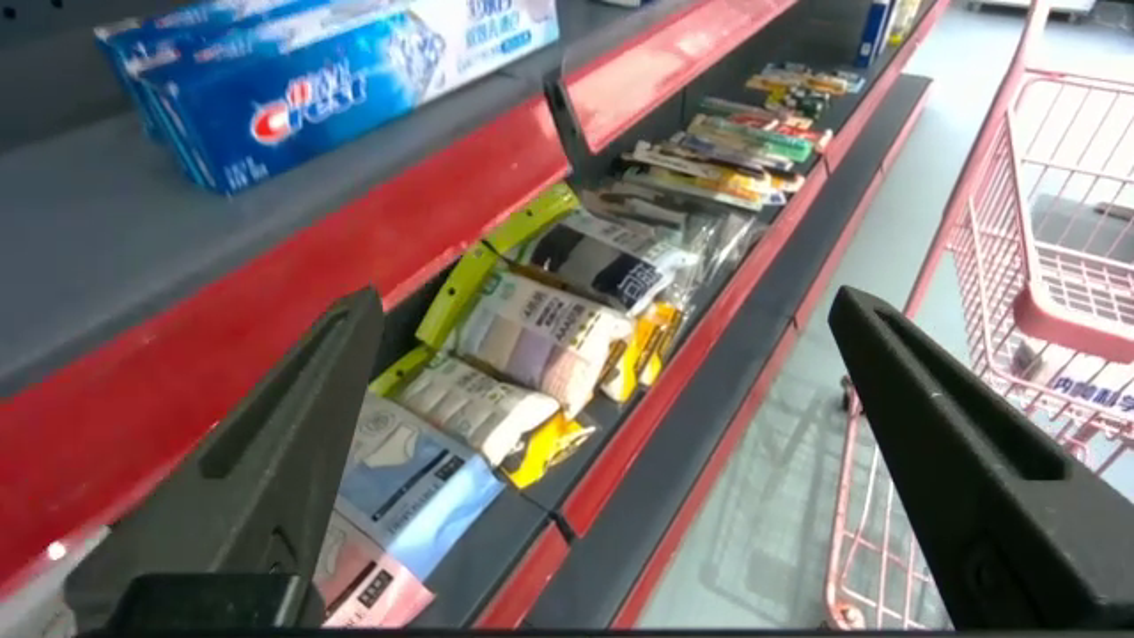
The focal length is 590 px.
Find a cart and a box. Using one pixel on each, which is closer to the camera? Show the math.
Cart: at (1030, 282), depth ≈ 48.5 cm
Box: at (419, 488), depth ≈ 54.7 cm
Depths: 48.5 < 54.7
Closer: cart
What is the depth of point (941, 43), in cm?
301.5
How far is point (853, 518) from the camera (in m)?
1.113
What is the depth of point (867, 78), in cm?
132.3
